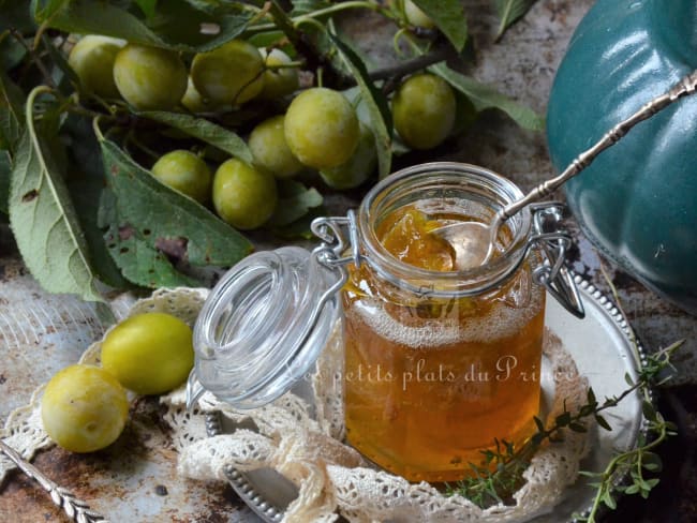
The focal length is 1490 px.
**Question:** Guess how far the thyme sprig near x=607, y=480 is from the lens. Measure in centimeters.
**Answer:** The camera is 48.1 cm from the thyme sprig near x=607, y=480.

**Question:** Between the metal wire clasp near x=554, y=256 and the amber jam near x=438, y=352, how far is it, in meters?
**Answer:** Somewhere around 0.056 m.

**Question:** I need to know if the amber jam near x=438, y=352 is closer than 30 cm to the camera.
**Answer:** no

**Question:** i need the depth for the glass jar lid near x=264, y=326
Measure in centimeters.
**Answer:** Estimated at 48.0 cm.

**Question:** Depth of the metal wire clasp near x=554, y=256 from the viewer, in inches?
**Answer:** About 19.4 in.

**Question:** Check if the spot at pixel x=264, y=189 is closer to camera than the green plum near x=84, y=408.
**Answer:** no

